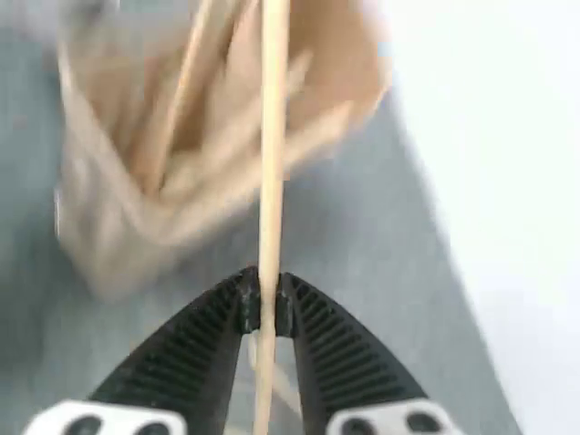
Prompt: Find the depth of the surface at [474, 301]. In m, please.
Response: About 0.464 m

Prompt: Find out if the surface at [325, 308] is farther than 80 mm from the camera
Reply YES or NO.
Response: YES

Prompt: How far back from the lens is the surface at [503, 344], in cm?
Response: About 45.3 cm

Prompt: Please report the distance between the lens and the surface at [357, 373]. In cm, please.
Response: About 8.9 cm

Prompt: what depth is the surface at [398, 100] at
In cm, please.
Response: About 46.4 cm

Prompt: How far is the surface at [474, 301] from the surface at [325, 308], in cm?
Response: About 40.9 cm

